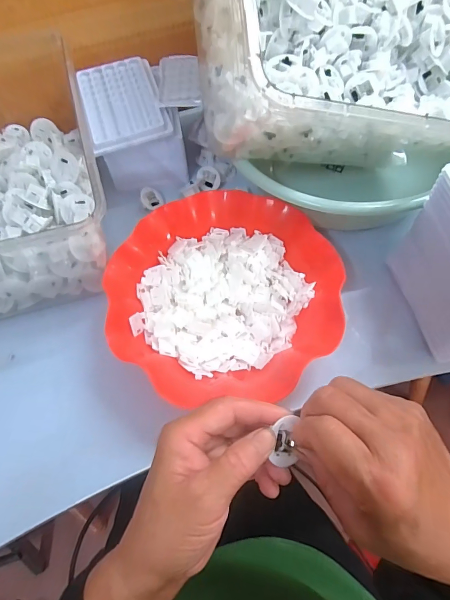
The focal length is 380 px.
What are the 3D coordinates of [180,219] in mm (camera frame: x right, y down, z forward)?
(-49, -90, 417)

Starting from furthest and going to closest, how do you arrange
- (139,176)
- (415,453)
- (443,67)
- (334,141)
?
1. (139,176)
2. (443,67)
3. (334,141)
4. (415,453)

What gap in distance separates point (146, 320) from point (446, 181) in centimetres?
29.4

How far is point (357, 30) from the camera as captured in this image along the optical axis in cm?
37.0

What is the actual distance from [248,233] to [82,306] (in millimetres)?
200

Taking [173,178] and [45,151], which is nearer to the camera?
[45,151]

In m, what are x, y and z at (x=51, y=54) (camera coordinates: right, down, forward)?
(-0.210, -0.298, 0.456)

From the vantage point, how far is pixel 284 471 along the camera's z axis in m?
0.243

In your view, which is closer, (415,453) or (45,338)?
(415,453)

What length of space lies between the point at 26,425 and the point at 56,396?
37 mm

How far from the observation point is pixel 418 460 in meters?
0.190

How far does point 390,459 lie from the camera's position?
0.611 ft

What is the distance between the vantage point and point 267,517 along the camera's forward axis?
18.36 inches

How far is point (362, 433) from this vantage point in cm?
20.0

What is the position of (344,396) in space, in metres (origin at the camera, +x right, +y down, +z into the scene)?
(0.071, 0.057, 0.222)

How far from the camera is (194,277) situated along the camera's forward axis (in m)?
0.398

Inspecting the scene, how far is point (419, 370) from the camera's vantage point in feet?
1.220

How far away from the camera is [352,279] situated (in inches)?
17.02

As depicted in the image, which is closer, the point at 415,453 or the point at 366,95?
the point at 415,453

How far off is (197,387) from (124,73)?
39.0 centimetres

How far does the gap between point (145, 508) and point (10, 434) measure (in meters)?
0.223

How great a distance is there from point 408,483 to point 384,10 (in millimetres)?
418

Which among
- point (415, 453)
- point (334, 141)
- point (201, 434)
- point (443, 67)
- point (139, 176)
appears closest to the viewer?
point (415, 453)
